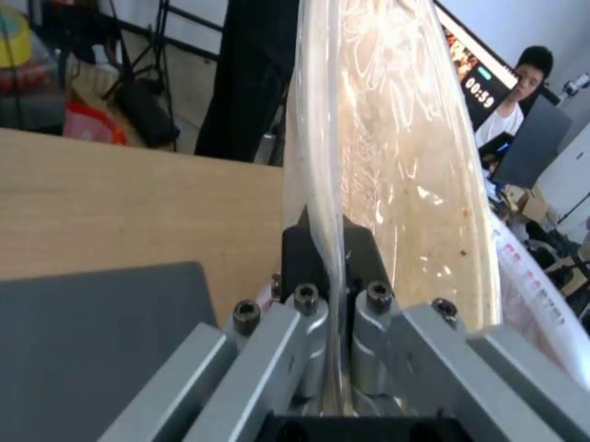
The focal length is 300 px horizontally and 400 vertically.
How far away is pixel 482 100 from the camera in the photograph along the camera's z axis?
3.695 ft

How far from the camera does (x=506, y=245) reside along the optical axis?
40.6 cm

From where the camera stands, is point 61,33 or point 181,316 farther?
point 61,33

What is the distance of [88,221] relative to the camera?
49.2cm

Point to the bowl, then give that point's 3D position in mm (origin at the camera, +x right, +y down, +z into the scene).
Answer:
[405,160], at (68, -28, 181)

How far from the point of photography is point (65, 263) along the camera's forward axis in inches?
17.32

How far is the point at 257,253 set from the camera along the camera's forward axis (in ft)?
2.068

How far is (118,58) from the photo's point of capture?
1.808 m

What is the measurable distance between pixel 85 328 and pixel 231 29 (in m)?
0.873

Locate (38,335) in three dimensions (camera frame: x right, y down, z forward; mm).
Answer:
(-324, 109, 378)

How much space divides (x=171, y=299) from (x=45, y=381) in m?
0.171

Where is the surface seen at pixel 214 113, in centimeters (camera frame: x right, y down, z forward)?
(-31.5, -32.4, 119.1)

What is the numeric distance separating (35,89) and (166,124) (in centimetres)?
110.3

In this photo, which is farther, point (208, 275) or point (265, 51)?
point (265, 51)

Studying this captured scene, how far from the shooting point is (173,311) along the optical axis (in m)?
0.478

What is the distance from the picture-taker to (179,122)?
2054mm

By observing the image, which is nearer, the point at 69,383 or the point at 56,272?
the point at 69,383

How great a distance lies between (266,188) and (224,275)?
254 mm
